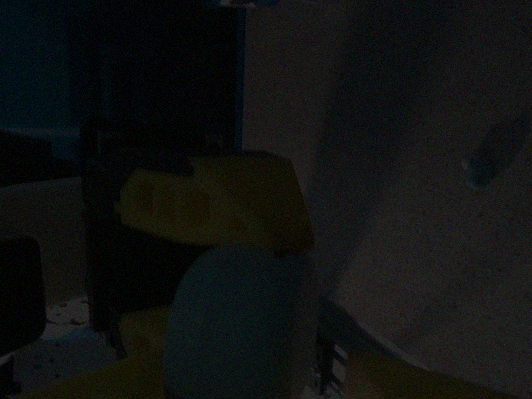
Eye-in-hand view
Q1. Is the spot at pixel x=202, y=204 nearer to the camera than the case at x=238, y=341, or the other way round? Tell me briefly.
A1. The case at x=238, y=341, by the look of it.

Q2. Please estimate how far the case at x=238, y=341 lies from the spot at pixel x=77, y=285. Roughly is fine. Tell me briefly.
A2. Somewhere around 0.11 m.

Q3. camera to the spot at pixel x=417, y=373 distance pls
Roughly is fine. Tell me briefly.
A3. 0.08 m from the camera.

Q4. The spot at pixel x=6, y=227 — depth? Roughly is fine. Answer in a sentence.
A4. I'd say 0.14 m.

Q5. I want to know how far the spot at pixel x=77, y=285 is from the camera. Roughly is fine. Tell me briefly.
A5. Depth: 0.16 m.

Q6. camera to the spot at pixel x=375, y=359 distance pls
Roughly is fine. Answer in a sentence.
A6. It's 0.08 m away.

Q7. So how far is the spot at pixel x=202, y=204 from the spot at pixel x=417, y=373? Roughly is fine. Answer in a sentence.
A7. The distance is about 0.07 m.

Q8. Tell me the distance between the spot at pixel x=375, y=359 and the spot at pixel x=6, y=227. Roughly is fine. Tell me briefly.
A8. Around 0.13 m.

